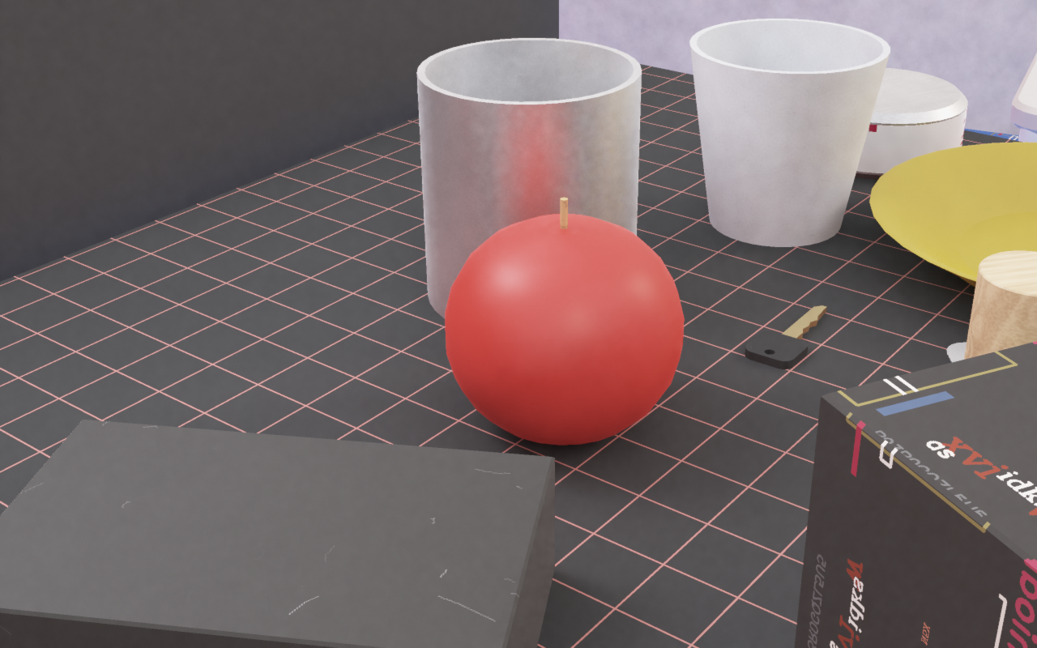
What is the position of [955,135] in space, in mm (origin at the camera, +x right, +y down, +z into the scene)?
(219, -95, 676)

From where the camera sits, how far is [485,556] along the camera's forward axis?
0.342 meters

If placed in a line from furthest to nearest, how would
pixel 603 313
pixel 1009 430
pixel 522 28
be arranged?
1. pixel 522 28
2. pixel 603 313
3. pixel 1009 430

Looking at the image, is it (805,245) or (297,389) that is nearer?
(297,389)

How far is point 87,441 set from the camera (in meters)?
0.393

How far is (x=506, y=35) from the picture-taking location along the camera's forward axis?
86.1 centimetres

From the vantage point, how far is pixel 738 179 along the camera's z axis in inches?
23.44

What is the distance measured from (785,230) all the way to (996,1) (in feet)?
7.722

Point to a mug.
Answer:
(522, 142)

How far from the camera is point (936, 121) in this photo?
0.662m

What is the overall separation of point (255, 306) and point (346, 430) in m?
0.109

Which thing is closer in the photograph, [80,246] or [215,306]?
[215,306]

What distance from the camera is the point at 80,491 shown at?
0.371 meters

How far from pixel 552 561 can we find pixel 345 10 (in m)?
0.437

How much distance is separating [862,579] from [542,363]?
179 millimetres

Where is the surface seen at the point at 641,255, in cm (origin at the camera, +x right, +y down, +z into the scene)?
(4.0, -2.2, 43.9)

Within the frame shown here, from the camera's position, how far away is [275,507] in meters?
0.363

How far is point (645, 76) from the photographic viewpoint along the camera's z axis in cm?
83.5

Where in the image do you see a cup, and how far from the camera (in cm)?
(783, 124), 57.1 cm
